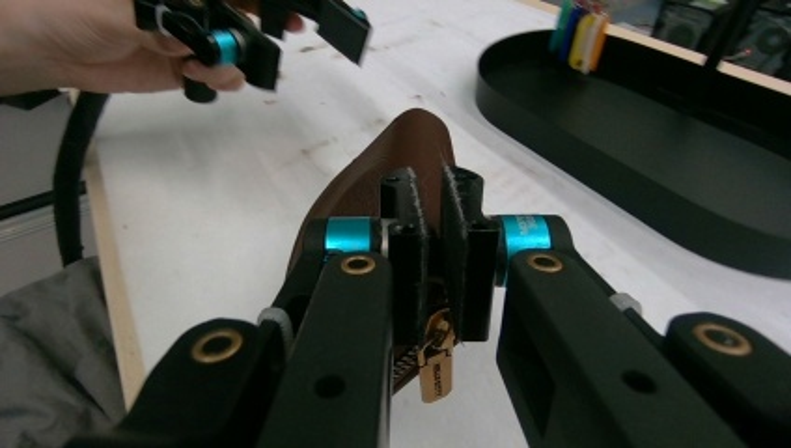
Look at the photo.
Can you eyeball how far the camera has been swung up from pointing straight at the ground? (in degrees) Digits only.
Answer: 44
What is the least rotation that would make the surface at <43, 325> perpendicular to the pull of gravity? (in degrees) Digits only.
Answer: 7
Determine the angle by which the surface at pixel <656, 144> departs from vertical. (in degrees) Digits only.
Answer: 90
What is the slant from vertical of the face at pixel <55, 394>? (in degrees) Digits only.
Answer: 69
